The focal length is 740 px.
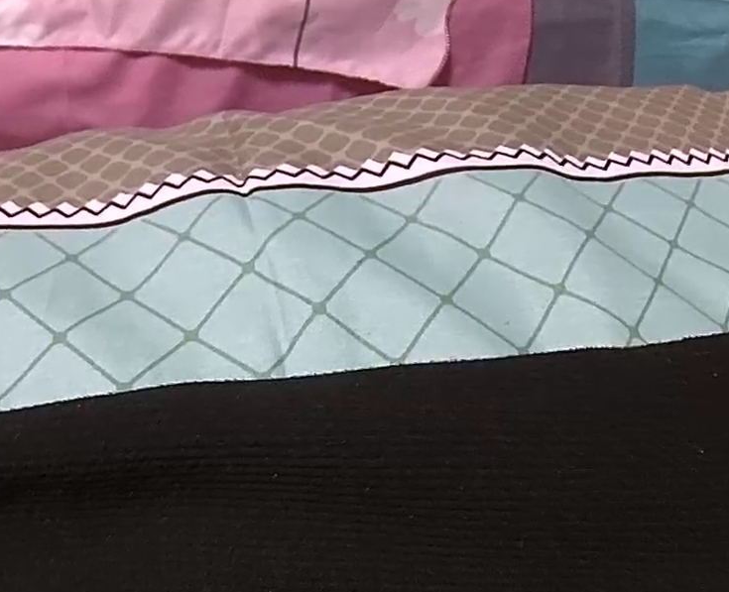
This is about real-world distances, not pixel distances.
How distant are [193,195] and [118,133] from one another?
72 mm

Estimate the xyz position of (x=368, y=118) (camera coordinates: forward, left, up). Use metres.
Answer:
(0.295, -0.003, 0.072)

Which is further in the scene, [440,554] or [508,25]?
[508,25]

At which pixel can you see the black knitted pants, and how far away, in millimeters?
(312, 521), 147 millimeters

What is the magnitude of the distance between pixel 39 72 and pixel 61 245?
0.476 meters

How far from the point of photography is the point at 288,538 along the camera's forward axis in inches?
5.65

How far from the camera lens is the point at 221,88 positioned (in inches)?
26.49

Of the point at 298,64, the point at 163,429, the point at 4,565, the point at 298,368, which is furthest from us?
the point at 298,64

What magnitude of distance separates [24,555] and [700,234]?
0.759ft

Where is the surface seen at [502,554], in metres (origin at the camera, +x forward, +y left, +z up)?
(0.145, -0.030, -0.052)

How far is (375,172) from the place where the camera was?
0.838ft

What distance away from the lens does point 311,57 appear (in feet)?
2.225

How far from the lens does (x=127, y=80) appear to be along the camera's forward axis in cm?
64.3

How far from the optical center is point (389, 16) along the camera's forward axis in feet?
2.214

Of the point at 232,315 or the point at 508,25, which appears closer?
the point at 232,315

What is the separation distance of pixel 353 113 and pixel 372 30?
0.419 m

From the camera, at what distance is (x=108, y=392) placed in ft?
0.603

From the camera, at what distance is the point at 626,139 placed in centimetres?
28.4
